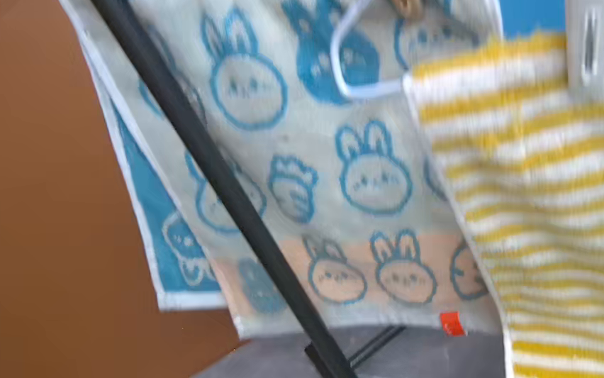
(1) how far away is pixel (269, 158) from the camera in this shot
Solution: about 32.4 cm
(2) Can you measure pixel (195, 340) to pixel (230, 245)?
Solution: about 30.6 cm
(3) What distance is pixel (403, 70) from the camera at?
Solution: about 27.2 cm
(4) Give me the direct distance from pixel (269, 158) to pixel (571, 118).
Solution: about 19.6 cm
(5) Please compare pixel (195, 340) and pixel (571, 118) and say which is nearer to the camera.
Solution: pixel (571, 118)
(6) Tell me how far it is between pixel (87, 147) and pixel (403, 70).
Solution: about 37.5 cm
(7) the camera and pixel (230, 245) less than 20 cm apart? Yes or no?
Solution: no
